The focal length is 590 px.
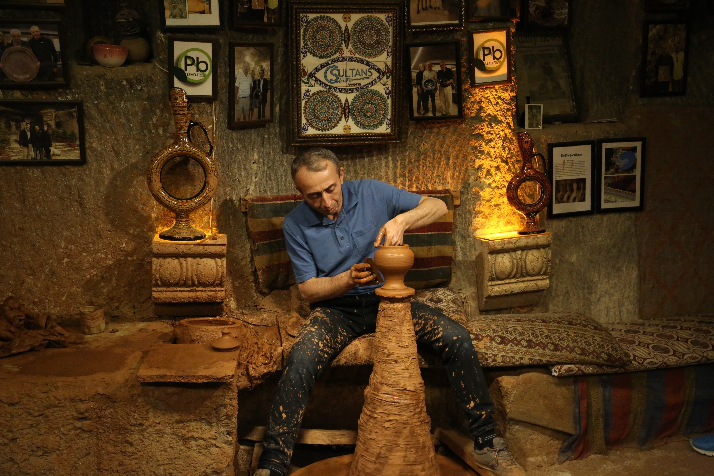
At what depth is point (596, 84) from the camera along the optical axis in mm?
4438

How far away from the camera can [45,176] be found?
3553 mm

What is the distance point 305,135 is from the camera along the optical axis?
3.76 metres

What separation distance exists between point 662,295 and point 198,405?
340 centimetres

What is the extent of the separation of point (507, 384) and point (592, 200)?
1.67 metres

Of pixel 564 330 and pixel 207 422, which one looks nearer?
pixel 207 422

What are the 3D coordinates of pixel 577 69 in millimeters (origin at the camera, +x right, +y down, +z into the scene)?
(1707, -1307, 4590)

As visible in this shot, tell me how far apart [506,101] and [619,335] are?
1.67m

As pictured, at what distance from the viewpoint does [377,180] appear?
11.4 ft

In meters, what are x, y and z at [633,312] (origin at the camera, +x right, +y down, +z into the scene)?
(2.04, 0.55, 4.37)

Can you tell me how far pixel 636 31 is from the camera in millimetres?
4148

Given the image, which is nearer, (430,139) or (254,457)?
(254,457)

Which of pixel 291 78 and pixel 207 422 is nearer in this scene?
pixel 207 422

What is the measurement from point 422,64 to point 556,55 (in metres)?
1.40

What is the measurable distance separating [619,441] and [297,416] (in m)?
1.96

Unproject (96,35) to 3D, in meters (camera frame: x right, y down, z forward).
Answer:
(-1.71, -1.33, 3.90)

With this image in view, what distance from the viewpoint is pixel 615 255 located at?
4285 millimetres

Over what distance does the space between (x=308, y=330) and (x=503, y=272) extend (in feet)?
5.01

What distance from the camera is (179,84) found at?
3.57 m

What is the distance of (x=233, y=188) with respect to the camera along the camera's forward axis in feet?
12.4

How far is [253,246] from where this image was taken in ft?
12.6
